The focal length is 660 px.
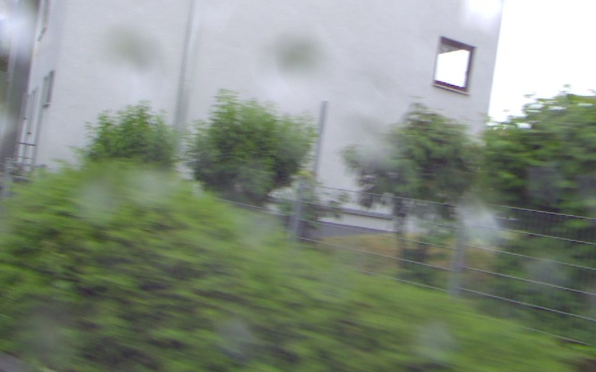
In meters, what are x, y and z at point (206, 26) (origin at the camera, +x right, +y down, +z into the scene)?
(-1.95, -3.30, 14.17)

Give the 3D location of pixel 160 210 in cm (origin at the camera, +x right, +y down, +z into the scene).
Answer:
(-85, 15, 409)

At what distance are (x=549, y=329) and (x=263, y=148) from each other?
5.12 m

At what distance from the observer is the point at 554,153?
631cm

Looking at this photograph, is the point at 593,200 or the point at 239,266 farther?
the point at 593,200

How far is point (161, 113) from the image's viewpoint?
546 inches

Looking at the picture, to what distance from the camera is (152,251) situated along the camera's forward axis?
3560mm

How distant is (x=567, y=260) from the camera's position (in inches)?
230

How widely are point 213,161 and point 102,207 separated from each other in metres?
5.69

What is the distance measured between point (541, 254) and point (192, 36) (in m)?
9.77

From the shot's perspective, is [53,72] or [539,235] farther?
[53,72]

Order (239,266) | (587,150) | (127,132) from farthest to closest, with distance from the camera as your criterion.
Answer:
1. (127,132)
2. (587,150)
3. (239,266)

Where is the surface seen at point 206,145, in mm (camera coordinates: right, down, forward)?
(-1321, -576, 9640)

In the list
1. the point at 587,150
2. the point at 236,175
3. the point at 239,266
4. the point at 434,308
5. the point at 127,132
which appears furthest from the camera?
the point at 127,132

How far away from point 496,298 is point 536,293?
2.17 feet

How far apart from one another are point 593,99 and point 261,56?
9.39m

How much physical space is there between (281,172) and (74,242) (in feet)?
19.1

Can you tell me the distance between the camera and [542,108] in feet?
22.4

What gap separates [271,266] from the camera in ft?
11.1

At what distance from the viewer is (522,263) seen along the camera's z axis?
6311 millimetres

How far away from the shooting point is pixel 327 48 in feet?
50.7

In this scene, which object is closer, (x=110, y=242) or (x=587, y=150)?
(x=110, y=242)

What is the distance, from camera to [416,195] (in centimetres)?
734
